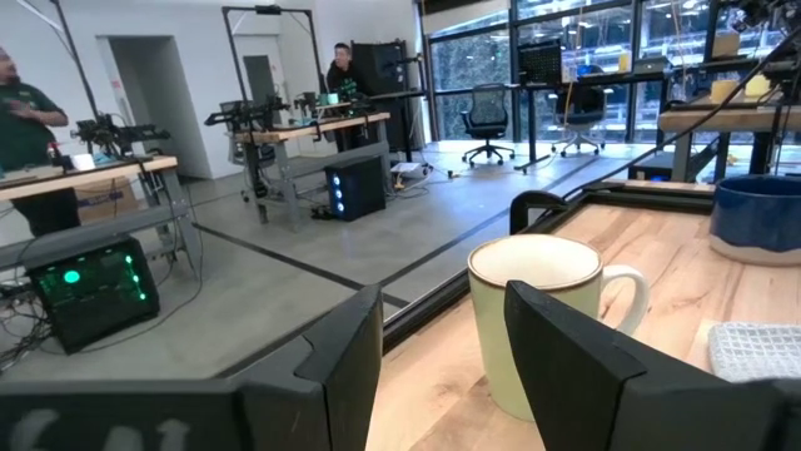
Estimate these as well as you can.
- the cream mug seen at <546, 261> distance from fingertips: 7.8 in
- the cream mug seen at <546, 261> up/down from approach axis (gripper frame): down by 2.5 in
